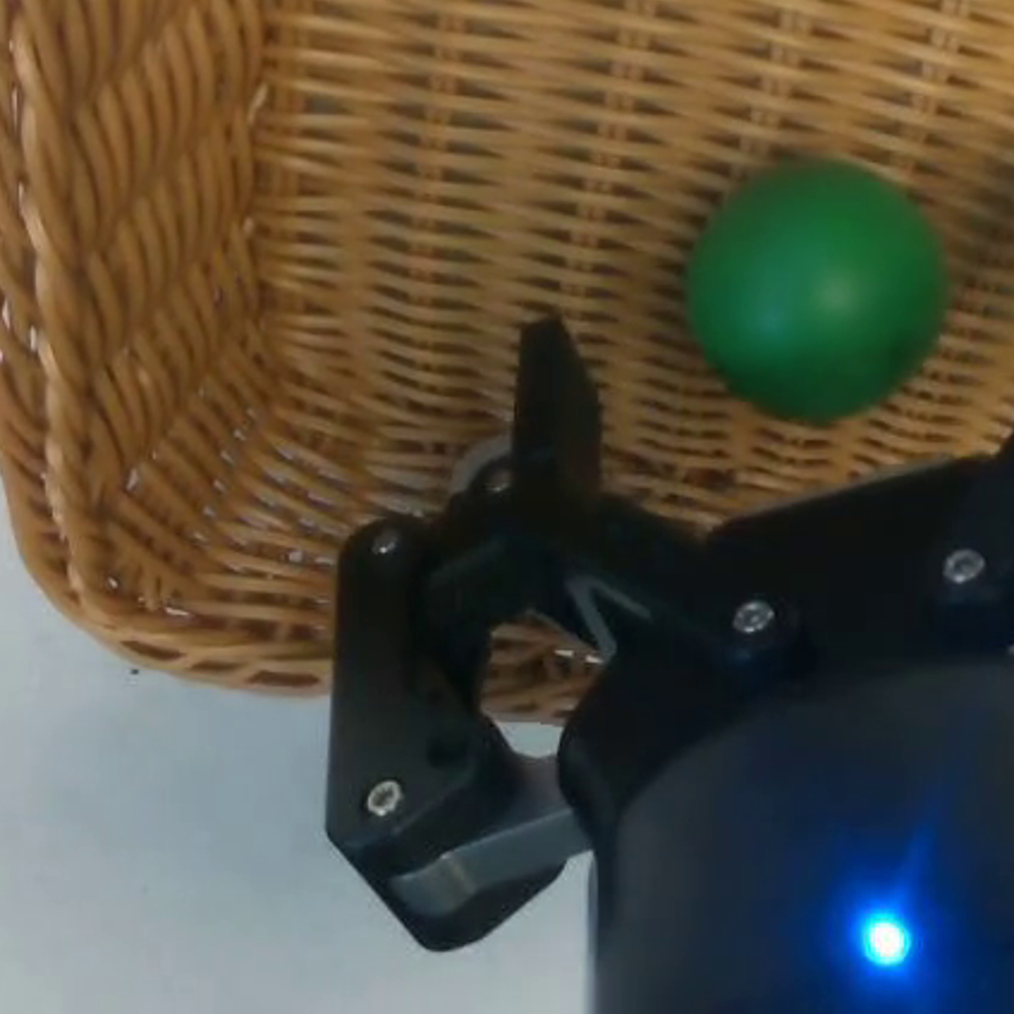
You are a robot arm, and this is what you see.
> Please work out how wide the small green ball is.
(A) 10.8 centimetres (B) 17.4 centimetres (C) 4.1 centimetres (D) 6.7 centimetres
C
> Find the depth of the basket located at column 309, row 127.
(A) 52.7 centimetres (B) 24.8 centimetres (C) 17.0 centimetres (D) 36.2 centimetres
B
